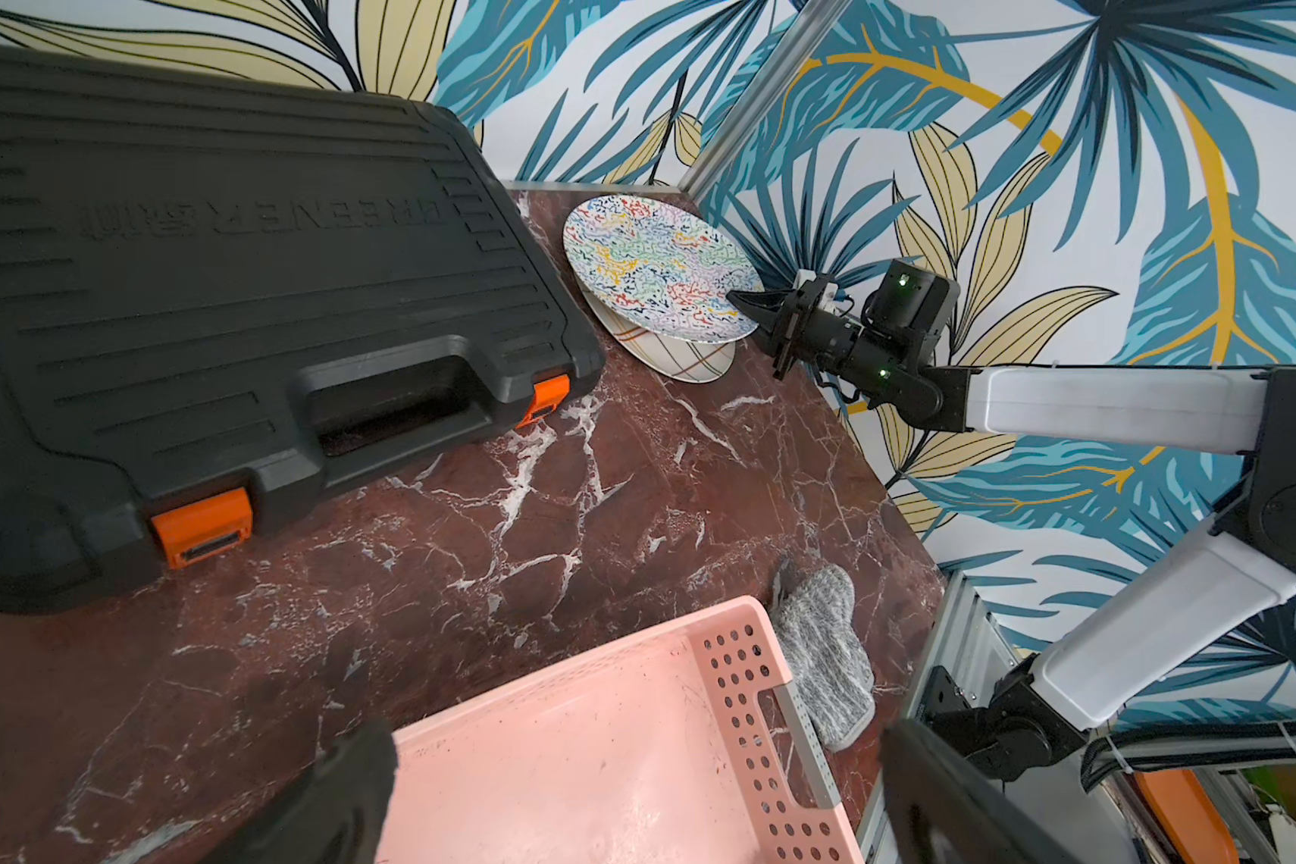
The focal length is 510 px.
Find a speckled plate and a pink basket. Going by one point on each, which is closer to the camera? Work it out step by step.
Speckled plate: at (653, 260), depth ≈ 63.2 cm
Pink basket: at (598, 787), depth ≈ 35.1 cm
Comparison: 35.1 < 63.2
Answer: pink basket
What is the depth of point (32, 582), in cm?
20.3
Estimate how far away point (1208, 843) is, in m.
0.834
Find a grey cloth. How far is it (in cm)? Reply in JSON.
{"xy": [810, 614], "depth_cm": 50.3}
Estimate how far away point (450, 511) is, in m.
0.380
